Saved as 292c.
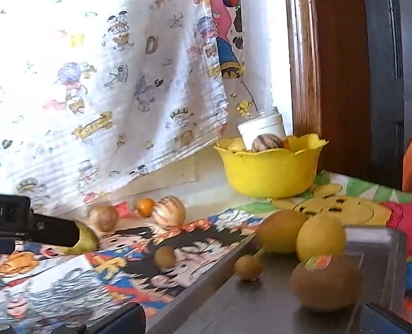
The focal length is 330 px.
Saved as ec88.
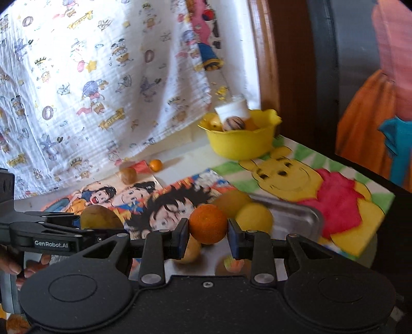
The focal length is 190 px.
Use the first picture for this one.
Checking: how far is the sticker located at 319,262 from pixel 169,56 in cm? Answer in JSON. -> {"answer_cm": 48.9}
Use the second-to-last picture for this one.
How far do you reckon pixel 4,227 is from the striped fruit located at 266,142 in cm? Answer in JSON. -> {"answer_cm": 43.8}
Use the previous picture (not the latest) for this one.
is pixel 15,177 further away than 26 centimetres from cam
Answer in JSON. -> {"answer": true}
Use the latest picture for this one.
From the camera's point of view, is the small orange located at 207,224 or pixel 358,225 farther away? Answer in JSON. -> {"answer": "pixel 358,225"}
